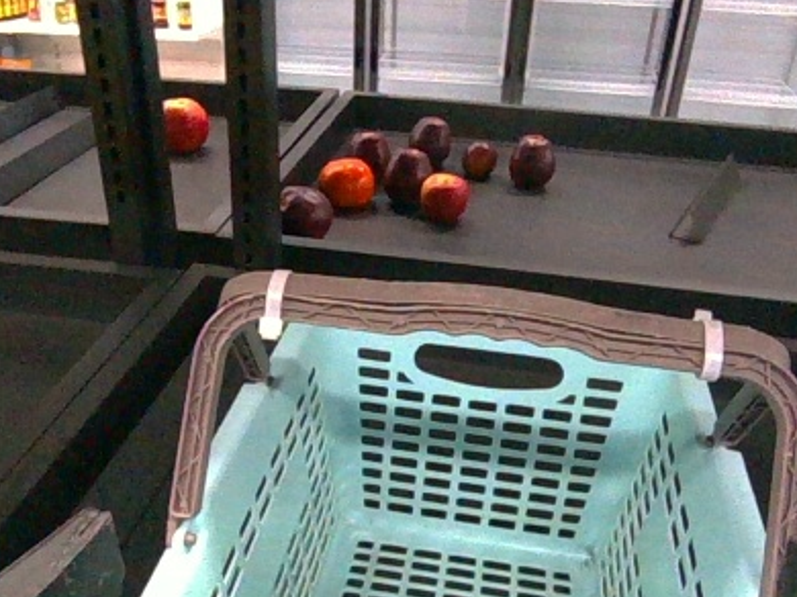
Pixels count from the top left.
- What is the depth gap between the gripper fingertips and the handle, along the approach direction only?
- 255 millimetres.
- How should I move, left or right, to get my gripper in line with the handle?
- Right.
